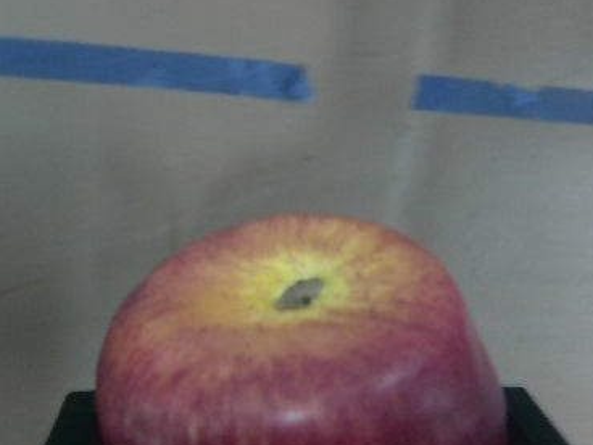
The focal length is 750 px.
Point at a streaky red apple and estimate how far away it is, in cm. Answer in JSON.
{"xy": [298, 402], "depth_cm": 11.4}
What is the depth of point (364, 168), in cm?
20.7
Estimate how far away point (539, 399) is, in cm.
23.0
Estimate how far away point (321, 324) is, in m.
0.127
